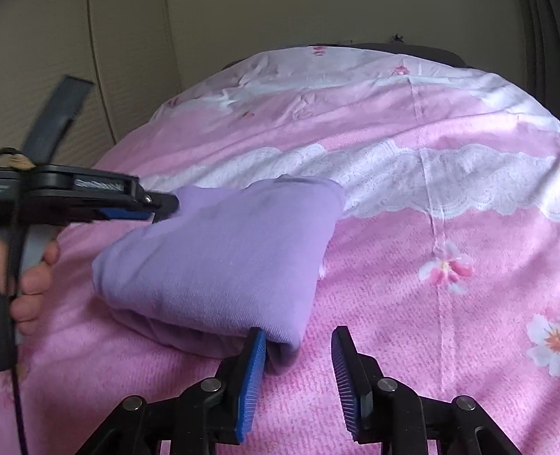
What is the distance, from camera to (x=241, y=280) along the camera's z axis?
14.4 centimetres

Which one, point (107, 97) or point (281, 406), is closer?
point (281, 406)

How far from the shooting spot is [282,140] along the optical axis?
39.6cm

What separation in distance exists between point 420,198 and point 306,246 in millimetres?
152

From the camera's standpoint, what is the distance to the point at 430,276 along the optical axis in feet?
0.596

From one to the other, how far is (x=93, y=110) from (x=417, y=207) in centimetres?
176.9

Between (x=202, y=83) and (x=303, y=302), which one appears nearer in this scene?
(x=303, y=302)

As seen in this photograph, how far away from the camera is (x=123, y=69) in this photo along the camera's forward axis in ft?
4.574

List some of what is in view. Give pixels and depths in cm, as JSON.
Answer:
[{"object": "pink flowered bed", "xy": [446, 310], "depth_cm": 15.6}, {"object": "purple garment", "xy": [224, 262], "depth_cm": 15.7}]

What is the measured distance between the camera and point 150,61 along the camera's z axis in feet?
5.326

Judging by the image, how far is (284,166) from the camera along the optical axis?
13.12 inches

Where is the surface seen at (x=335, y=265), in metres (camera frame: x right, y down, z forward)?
(0.045, 0.031, 0.213)

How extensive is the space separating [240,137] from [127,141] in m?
0.465

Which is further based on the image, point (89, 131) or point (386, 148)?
point (89, 131)

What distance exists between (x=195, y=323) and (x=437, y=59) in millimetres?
2038

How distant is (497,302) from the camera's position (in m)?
0.146

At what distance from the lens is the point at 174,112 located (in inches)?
26.47

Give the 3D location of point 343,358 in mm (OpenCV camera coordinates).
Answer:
(23, 47, 87)
